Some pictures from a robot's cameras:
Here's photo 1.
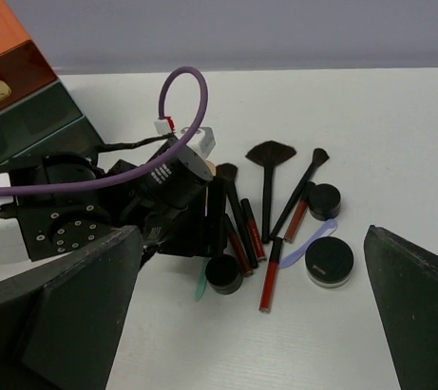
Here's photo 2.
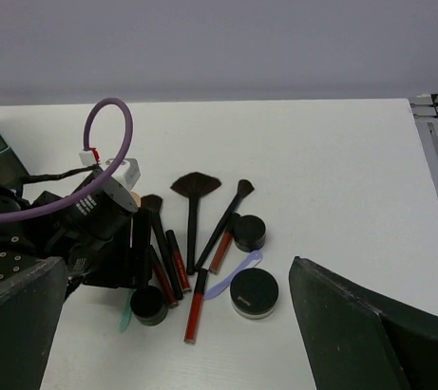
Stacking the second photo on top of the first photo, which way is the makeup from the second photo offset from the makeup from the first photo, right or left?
left
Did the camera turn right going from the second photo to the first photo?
no
